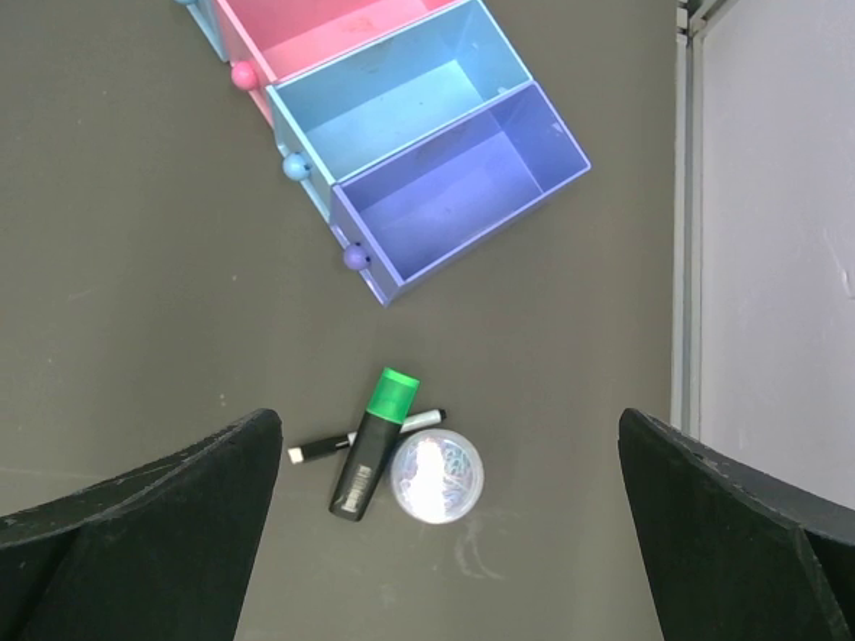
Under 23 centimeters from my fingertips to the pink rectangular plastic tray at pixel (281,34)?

Nope.

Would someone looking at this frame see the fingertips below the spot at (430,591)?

Nope.

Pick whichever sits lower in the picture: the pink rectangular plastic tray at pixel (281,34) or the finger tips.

The finger tips.

